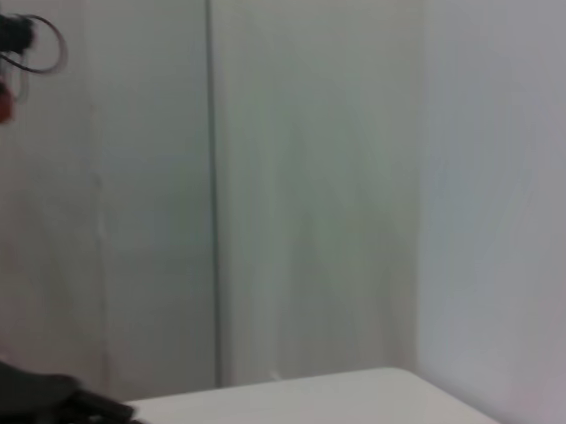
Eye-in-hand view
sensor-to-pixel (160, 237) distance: 1381 millimeters.
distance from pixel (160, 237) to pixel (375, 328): 675 millimeters.
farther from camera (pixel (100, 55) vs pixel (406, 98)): Pixel (100, 55).
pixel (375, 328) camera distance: 856 millimeters.
